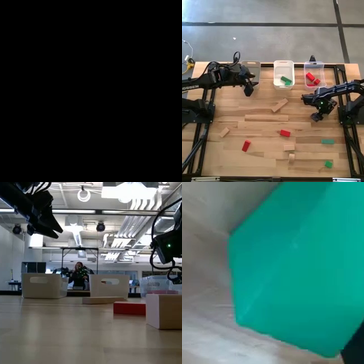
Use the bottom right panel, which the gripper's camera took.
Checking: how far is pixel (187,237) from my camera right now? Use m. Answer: Somewhere near 0.10 m.
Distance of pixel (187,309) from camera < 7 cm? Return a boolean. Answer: false
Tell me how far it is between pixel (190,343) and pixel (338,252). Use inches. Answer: Roughly 3 in.
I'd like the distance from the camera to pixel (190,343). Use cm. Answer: The camera is 13 cm from pixel (190,343).
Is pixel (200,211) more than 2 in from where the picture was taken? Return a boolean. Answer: true
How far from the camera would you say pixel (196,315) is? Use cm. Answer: I'd say 12 cm.
